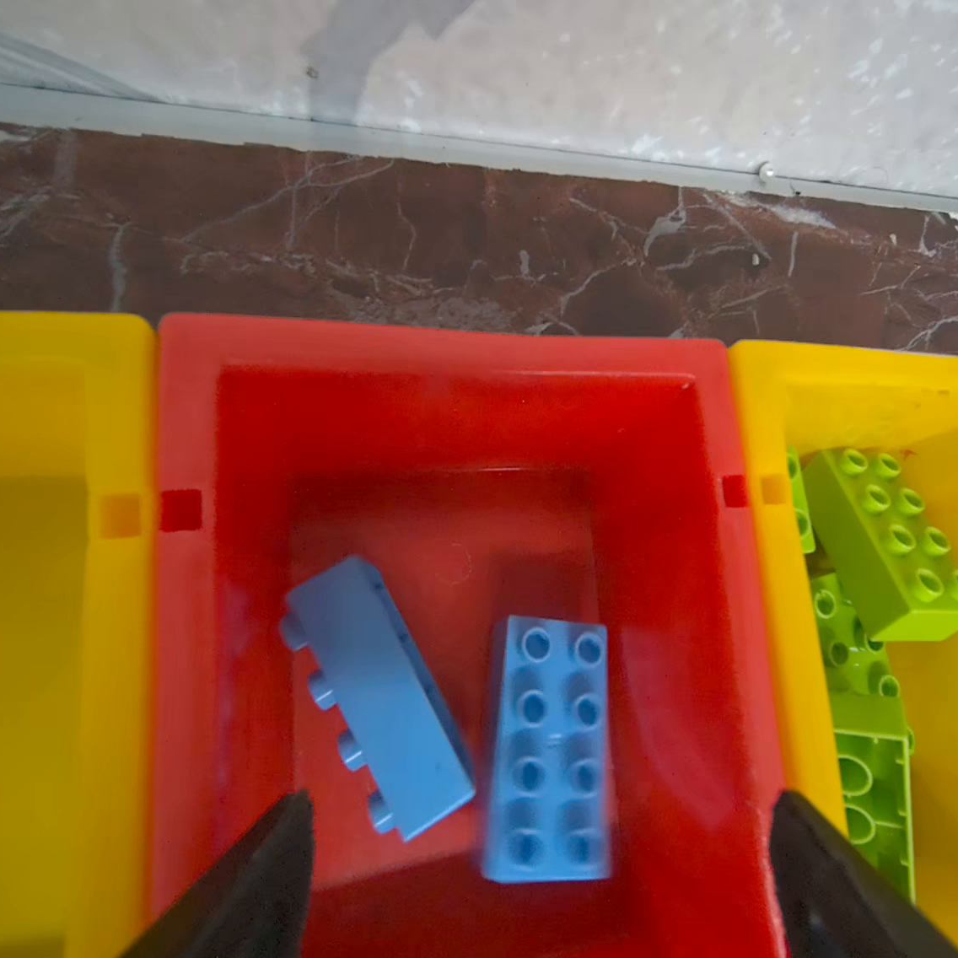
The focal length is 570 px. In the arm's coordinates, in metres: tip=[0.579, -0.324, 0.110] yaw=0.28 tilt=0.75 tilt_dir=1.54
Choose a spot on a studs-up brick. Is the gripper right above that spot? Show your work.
Studs-up brick: pixel (551, 744)
Spot straight below the gripper: (483, 764)
Error right in the image ≈ 0.019 m
Error up in the image ≈ 0.004 m
Image right, in the arm's axes = (cos(yaw), sin(yaw)) = (cos(0.28), sin(0.28)) = (0.961, 0.276)
Image up, in the arm's axes = (-sin(yaw), cos(yaw)) = (-0.276, 0.961)
Move = error right · image right + error up · image up = 0.019 · (0.961, 0.276) + 0.004 · (-0.276, 0.961) = (0.017, 0.009) m
New position = tip + move = (0.579, -0.324) + (0.017, 0.009) = (0.596, -0.315) m
Distance to move = √(0.017² + 0.009²) = 0.019 m
Lined up (within 0.02 m)? 0.019 < 0.02, so yes
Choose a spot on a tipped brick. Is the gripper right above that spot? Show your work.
Tipped brick: pixel (381, 694)
Spot straight below the gripper: (483, 764)
Error right in the image ≈ -0.025 m
Error up in the image ≈ 0.017 m
Image right, in the arm's axes = (cos(yaw), sin(yaw)) = (cos(0.28), sin(0.28)) = (0.961, 0.276)
Image up, in the arm's axes = (-sin(yaw), cos(yaw)) = (-0.276, 0.961)
Move = error right · image right + error up · image up = -0.025 · (0.961, 0.276) + 0.017 · (-0.276, 0.961) = (-0.029, 0.009) m
New position = tip + move = (0.579, -0.324) + (-0.029, 0.009) = (0.550, -0.315) m
Distance to move = √((-0.029)² + 0.009²) = 0.030 m
Lined up (within 0.02 m)? 0.030 ≥ 0.02, so no
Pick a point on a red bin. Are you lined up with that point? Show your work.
Red bin: pixel (434, 351)
Spot straight below the gripper: (483, 764)
Error right in the image ≈ -0.020 m
Error up in the image ≈ 0.083 m
Image right, in the arm's axes = (cos(yaw), sin(yaw)) = (cos(0.28), sin(0.28)) = (0.961, 0.276)
Image up, in the arm's axes = (-sin(yaw), cos(yaw)) = (-0.276, 0.961)
Move = error right · image right + error up · image up = -0.020 · (0.961, 0.276) + 0.083 · (-0.276, 0.961) = (-0.042, 0.074) m
New position = tip + move = (0.579, -0.324) + (-0.042, 0.074) = (0.537, -0.250) m
Distance to move = √((-0.042)² + 0.074²) = 0.085 m
Lined up (within 0.02 m)? 0.085 ≥ 0.02, so no
